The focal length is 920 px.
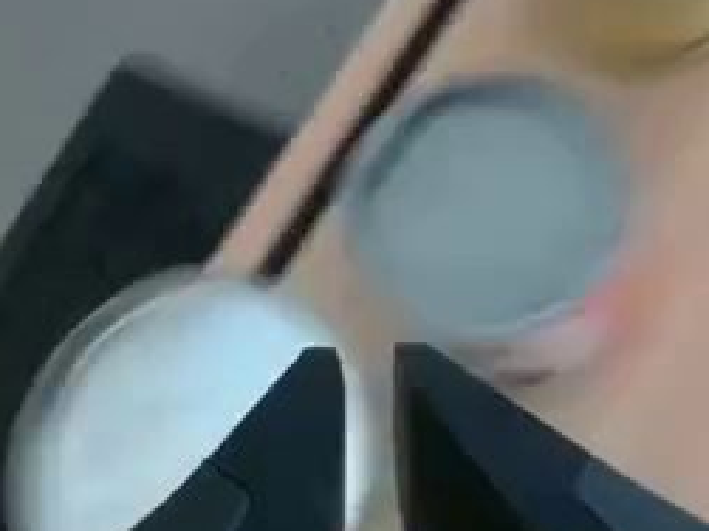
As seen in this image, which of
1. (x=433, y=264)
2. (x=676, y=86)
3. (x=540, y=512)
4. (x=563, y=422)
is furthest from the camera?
(x=676, y=86)

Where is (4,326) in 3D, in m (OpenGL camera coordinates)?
(-0.268, -0.047, -0.681)

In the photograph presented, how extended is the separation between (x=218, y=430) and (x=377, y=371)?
10.7 centimetres

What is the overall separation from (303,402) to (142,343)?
0.08 m

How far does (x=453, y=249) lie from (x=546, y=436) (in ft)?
0.39

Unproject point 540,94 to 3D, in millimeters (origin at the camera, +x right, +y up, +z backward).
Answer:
(41, 38, -207)

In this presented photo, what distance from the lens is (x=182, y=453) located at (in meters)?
0.15

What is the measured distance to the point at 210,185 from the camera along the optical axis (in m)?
0.68

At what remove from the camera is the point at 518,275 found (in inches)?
7.69

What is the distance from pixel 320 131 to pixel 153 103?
1.473 ft

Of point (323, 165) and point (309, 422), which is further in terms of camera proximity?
point (323, 165)

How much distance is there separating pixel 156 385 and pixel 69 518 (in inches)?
1.06

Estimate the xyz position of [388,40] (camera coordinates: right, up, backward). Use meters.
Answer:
(0.010, 0.073, -0.298)

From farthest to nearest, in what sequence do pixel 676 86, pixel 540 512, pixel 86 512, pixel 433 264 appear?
pixel 676 86
pixel 433 264
pixel 86 512
pixel 540 512

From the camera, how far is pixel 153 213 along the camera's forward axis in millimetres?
680

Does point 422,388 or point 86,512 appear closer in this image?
point 422,388

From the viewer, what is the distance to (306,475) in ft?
0.24

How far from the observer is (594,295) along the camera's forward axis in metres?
0.20

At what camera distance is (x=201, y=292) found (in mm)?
168

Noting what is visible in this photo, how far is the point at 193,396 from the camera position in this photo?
158 mm

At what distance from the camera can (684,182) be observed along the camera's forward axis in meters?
0.25

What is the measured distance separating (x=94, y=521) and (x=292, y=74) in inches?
47.70

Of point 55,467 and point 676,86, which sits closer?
point 55,467
